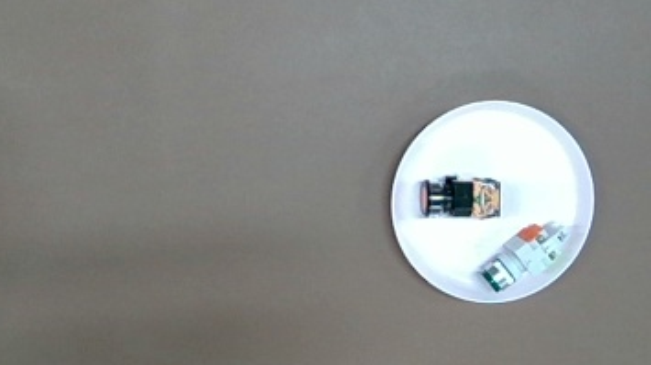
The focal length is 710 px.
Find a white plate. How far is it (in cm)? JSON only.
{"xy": [510, 143], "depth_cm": 64.9}
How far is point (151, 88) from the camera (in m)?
0.646
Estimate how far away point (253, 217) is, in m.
0.658
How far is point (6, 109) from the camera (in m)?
0.646
